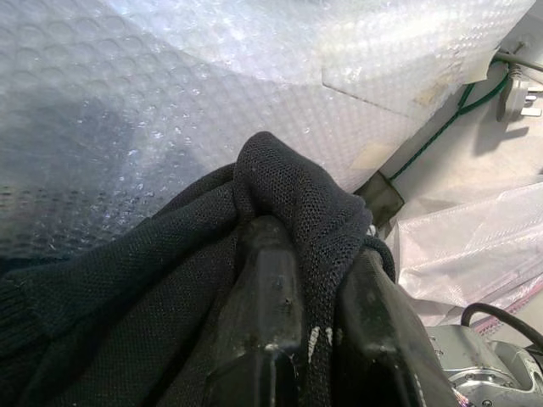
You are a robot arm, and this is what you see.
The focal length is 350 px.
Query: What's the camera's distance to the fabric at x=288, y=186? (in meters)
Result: The camera is 0.089 meters from the fabric at x=288, y=186.
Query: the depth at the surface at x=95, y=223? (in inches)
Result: Depth: 8.4 inches.
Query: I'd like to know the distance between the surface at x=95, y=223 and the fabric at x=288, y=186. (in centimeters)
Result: I'd say 17.1 centimeters.
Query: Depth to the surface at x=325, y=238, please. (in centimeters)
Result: 7.2 centimeters from the camera.
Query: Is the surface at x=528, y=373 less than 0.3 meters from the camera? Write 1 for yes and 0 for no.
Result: 1
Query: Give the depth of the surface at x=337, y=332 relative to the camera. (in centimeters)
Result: Estimated at 6.2 centimeters.
